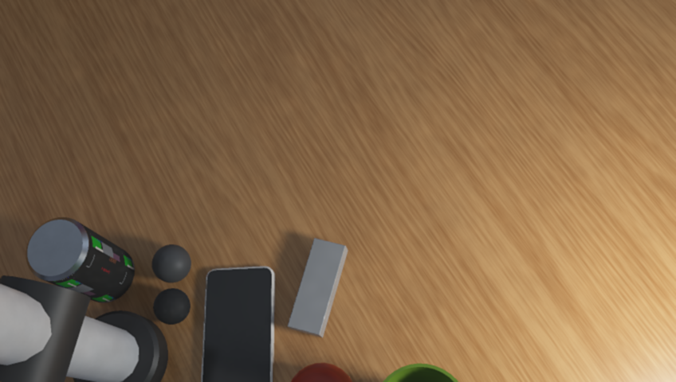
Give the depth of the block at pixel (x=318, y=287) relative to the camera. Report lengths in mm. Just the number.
749
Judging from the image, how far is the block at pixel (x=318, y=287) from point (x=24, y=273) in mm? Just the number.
356
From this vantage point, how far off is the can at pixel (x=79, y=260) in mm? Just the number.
689
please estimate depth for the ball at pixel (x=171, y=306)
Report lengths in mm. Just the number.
747
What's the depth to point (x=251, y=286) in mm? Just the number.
774
